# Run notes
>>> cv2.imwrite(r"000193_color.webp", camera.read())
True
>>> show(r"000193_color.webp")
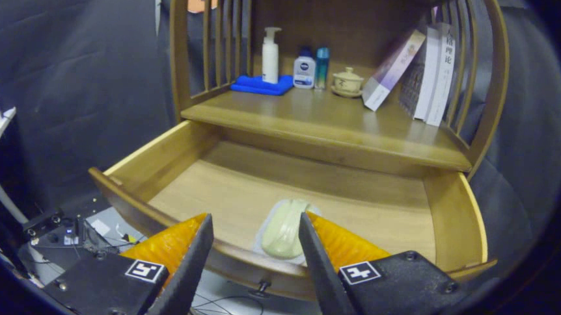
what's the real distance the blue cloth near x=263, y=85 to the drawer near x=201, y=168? 10.8 inches
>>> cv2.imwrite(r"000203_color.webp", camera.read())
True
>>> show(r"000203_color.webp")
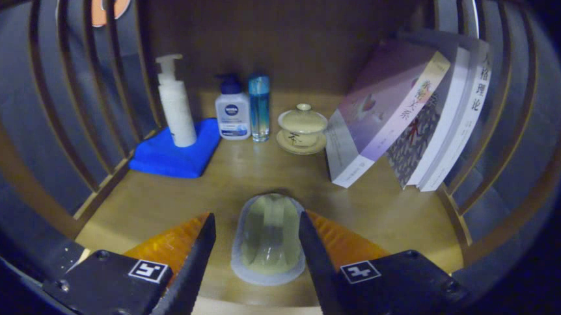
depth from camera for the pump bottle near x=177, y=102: 11.5 inches
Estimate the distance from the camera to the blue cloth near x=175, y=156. 11.8 inches
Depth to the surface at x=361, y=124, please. 10.5 inches
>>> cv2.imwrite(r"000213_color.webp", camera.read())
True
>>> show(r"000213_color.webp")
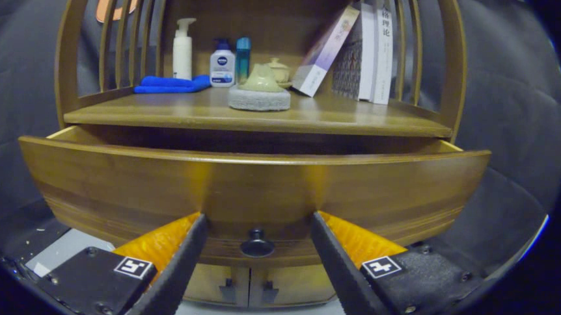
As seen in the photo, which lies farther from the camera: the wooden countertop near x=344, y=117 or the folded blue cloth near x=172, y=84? The folded blue cloth
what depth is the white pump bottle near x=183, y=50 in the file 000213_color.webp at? 14.4 inches
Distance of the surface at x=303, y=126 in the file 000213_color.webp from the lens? 7.5 inches
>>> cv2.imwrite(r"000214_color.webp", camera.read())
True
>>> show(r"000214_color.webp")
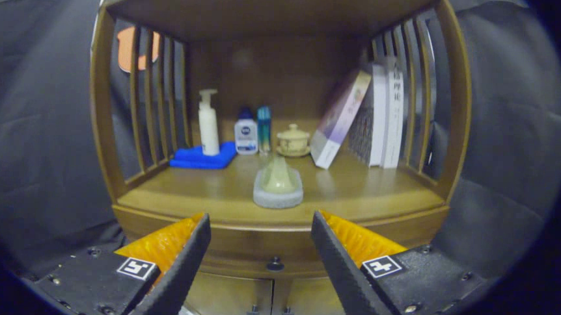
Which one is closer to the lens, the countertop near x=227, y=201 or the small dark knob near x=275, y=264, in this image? The small dark knob
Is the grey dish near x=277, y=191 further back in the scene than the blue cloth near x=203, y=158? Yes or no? No
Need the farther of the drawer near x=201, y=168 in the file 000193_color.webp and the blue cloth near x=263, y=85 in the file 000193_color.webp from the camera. The blue cloth
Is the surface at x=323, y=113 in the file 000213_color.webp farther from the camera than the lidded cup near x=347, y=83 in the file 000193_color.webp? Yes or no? No
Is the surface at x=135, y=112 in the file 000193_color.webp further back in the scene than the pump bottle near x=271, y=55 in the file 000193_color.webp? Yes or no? Yes
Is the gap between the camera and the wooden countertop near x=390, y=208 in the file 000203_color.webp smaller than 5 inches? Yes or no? No
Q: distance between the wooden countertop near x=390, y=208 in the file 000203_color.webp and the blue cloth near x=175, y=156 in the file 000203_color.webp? 12.9 inches
